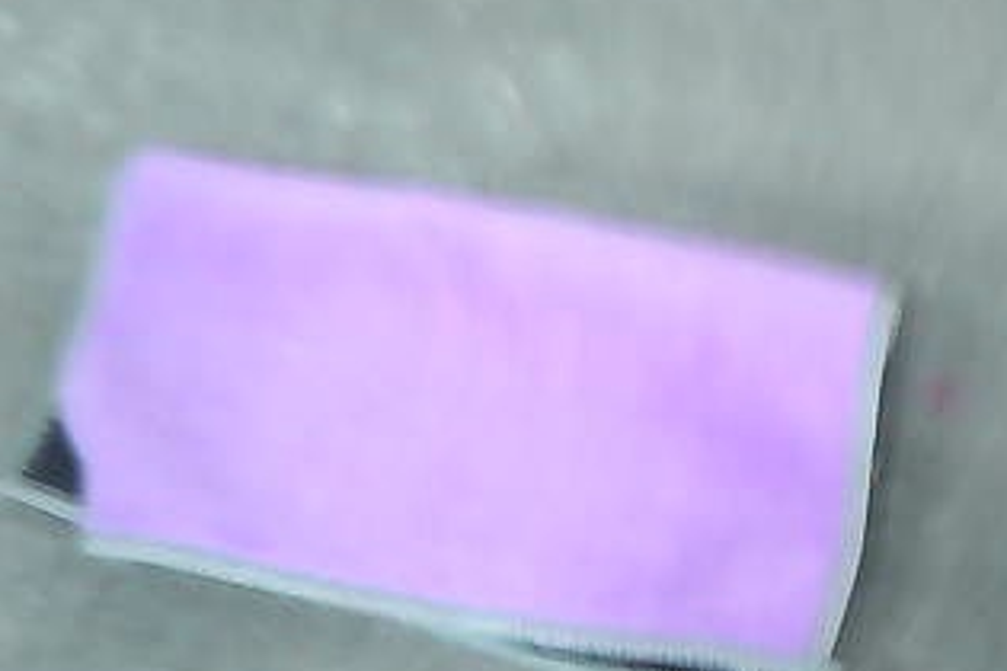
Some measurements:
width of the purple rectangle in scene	11.8 centimetres
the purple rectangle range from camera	39.4 centimetres
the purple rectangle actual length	22.7 centimetres
